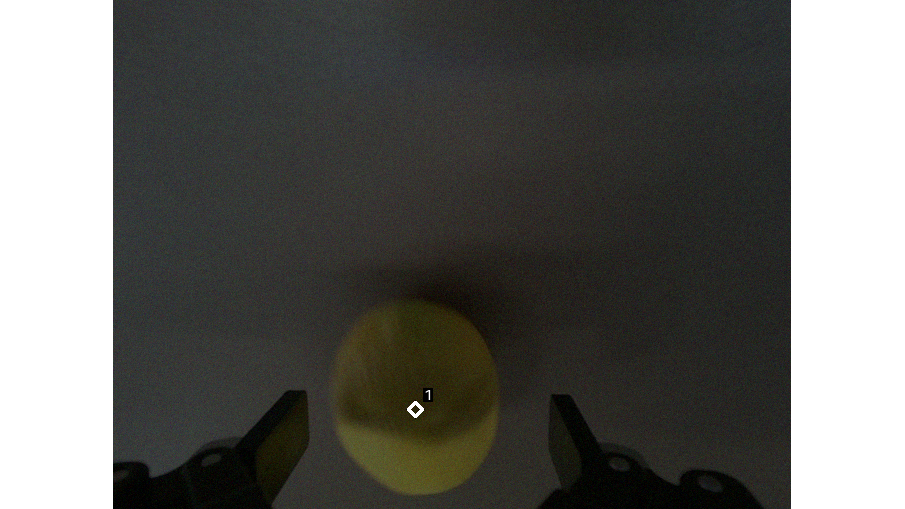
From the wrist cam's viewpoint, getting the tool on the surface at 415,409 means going up.
